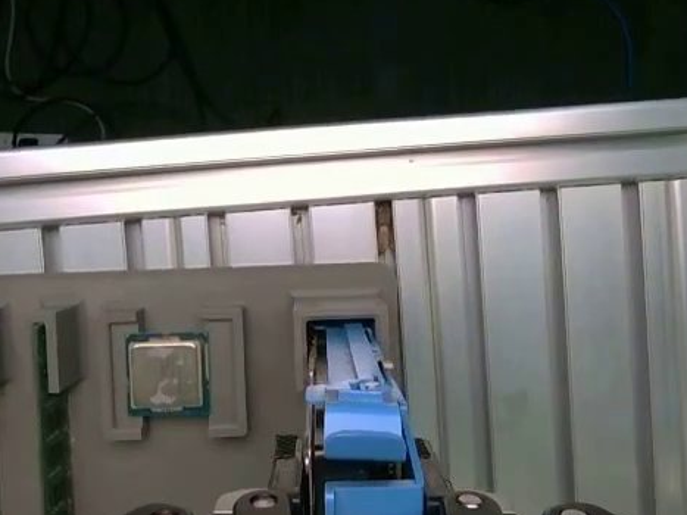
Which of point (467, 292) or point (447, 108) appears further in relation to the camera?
point (447, 108)

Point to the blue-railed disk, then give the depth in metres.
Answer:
(350, 375), 0.176 metres

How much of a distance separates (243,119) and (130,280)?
850mm

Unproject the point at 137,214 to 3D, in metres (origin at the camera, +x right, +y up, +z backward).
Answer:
(-0.097, 0.020, -0.270)

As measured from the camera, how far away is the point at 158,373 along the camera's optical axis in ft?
0.84

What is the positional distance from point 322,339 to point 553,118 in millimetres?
152

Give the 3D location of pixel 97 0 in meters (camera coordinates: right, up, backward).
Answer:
(-0.456, 0.476, -1.042)

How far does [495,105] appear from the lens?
1.09 meters

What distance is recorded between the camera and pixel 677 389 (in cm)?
28.8

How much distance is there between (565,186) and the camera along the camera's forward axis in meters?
0.28

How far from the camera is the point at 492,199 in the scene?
0.28 metres

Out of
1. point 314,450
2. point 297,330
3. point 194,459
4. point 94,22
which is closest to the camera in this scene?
point 314,450

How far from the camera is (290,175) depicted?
273 mm

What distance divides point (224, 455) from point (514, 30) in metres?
1.03

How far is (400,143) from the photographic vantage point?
0.27 meters

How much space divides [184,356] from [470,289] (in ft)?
0.45

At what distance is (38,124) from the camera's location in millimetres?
1056
